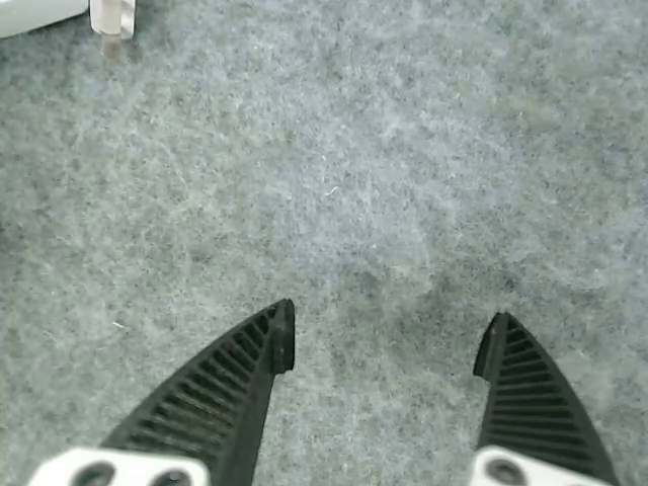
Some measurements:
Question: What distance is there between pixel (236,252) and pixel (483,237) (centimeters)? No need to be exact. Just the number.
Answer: 9

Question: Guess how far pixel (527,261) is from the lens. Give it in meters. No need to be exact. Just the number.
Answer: 0.17

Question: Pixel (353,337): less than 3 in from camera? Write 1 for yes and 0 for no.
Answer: 0

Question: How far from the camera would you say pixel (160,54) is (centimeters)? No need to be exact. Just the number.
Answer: 18

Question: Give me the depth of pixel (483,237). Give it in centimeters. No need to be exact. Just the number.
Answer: 17

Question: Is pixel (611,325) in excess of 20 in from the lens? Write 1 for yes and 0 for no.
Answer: 0

